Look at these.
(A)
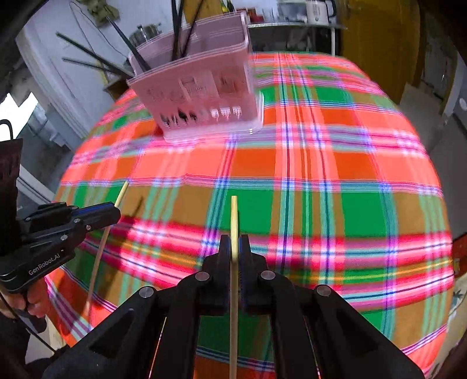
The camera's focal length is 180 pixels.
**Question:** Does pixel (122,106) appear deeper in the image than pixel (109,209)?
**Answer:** yep

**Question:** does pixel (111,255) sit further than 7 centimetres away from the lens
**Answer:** yep

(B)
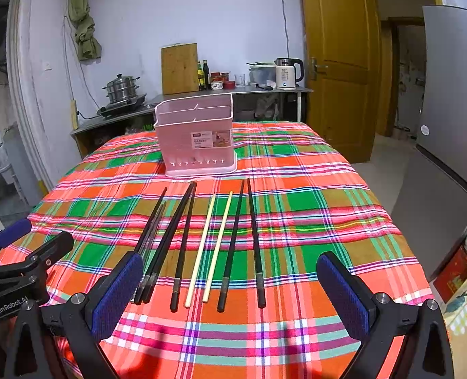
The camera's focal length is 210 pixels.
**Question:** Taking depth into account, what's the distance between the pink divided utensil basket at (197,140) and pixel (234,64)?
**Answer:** 158.3 centimetres

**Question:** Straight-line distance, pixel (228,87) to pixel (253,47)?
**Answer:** 47.1 centimetres

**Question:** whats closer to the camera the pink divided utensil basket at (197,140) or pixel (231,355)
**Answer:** pixel (231,355)

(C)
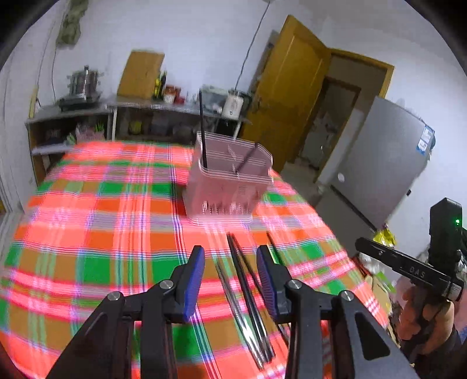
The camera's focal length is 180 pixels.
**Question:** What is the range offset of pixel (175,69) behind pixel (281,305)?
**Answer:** 114.9 centimetres

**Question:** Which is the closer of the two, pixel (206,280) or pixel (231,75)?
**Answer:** pixel (206,280)

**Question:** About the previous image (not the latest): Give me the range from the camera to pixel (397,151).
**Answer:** 211.3 centimetres

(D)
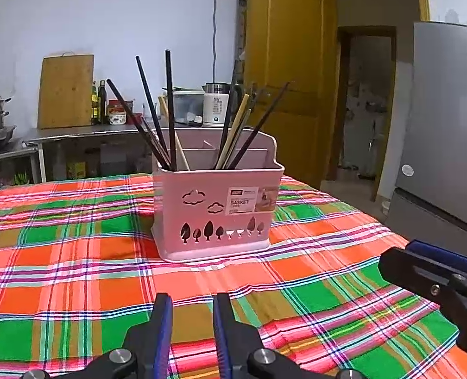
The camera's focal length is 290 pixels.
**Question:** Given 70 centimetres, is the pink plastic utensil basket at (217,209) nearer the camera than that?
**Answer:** yep

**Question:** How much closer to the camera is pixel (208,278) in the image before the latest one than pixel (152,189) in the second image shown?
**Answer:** 11.5 centimetres

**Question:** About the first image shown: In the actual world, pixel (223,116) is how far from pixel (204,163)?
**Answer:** 6.3 centimetres

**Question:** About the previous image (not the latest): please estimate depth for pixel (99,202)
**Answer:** 27.7 centimetres

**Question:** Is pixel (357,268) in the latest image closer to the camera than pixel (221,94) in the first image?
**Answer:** nope

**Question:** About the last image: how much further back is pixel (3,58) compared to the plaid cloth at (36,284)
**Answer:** 88.6 centimetres

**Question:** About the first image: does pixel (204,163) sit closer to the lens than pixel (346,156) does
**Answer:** nope

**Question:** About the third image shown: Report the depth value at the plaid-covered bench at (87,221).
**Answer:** 23.6 centimetres

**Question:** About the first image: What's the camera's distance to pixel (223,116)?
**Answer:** 20.1 centimetres

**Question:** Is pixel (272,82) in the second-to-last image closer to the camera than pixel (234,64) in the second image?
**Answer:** yep

